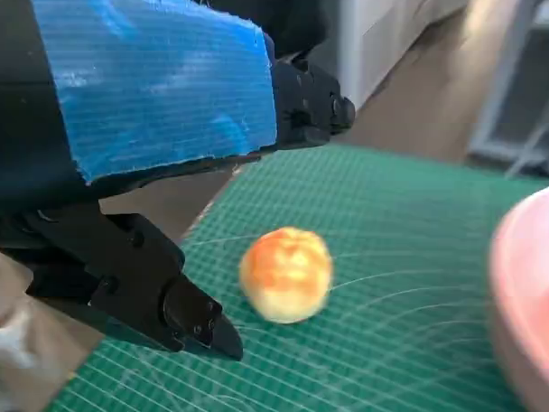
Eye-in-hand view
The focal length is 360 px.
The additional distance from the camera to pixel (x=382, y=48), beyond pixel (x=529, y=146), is 494 millimeters.
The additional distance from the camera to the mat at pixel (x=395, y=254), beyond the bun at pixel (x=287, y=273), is 57 millimeters.
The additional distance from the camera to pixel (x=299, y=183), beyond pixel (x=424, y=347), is 143 millimeters.
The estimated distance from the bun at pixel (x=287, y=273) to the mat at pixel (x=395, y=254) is 116 millimeters.
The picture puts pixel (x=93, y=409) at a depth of 247 millimeters.
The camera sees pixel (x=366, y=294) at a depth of 294 millimeters.
